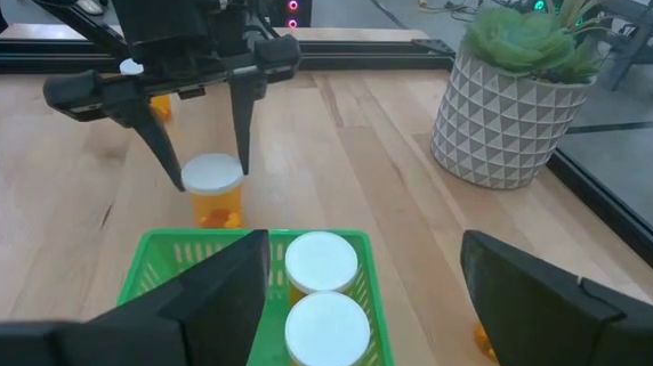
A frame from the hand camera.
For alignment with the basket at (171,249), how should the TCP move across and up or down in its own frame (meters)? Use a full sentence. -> The in-plane displacement from the gripper axis to the basket at (171,249) amounts to 0.120 m to the left and 0.069 m down.
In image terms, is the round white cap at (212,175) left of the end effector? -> Yes
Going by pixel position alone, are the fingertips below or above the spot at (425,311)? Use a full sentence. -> The fingertips appear above the spot at (425,311) in the image.
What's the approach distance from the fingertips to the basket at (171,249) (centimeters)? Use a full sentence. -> The remaining forward travel before the fingers are even with the basket at (171,249) is 12.5 cm.
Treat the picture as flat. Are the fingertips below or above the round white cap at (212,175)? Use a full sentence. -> In the picture, the fingertips are below the round white cap at (212,175).
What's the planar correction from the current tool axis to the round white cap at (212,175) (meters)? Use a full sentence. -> The in-plane displacement from the gripper axis to the round white cap at (212,175) amounts to 0.102 m to the left and 0.032 m down.
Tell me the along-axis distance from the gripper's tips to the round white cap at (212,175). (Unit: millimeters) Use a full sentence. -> The remaining forward travel before the fingers are even with the round white cap at (212,175) is 173 mm.
